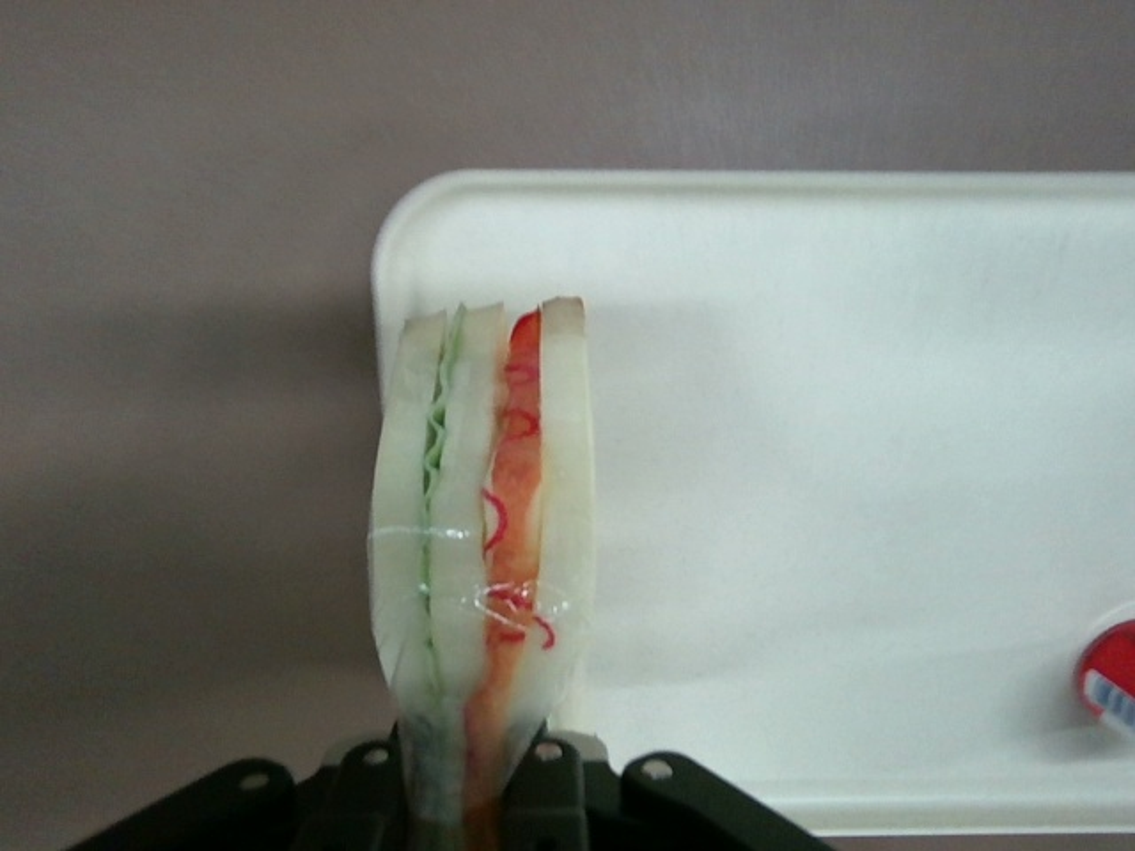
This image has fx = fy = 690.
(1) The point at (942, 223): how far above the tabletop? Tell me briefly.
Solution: Its height is 0.0 centimeters.
